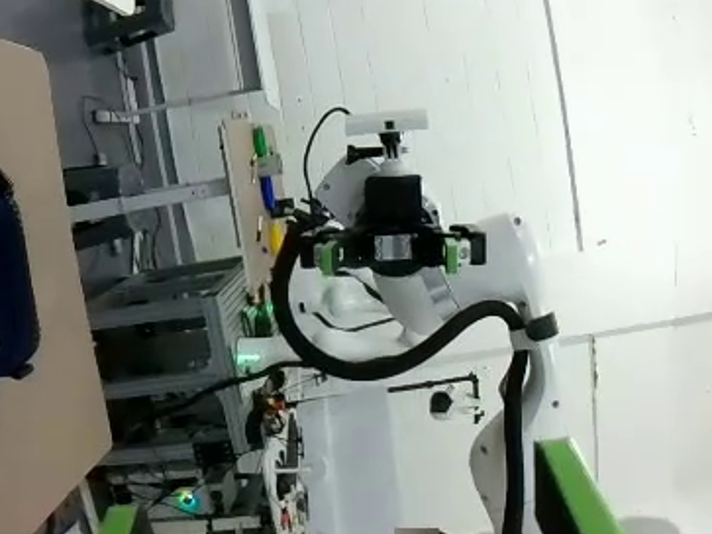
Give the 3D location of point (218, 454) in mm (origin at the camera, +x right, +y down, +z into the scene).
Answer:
(-513, 704, 2580)

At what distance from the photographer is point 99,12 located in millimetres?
3337

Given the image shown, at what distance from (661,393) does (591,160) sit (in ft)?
4.589

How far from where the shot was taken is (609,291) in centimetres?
378.6

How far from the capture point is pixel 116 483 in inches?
103.59

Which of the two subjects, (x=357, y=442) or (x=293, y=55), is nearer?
(x=357, y=442)

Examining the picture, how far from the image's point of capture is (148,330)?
8.561 ft

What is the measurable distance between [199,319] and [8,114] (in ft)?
5.921

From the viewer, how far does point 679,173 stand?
3651 mm

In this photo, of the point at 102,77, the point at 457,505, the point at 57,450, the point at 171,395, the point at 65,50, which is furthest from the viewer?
the point at 457,505

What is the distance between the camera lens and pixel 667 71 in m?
3.571

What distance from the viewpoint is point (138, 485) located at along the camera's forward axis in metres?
2.633

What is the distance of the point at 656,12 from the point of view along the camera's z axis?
11.576ft

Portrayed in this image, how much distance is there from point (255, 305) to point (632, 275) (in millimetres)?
2260

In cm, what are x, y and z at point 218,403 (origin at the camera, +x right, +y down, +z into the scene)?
(-51.3, 51.2, 260.6)

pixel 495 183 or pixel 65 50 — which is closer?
pixel 65 50

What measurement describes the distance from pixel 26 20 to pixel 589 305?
10.382 feet

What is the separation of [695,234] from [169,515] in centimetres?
306.8

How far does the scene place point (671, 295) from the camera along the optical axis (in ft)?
12.293

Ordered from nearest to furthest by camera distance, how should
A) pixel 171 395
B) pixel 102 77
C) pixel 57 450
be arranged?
pixel 57 450 < pixel 171 395 < pixel 102 77

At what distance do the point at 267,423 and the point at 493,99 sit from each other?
7.019 feet

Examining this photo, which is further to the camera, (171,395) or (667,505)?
(667,505)

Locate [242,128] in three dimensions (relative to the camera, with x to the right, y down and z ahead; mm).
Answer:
(-408, -501, 2520)
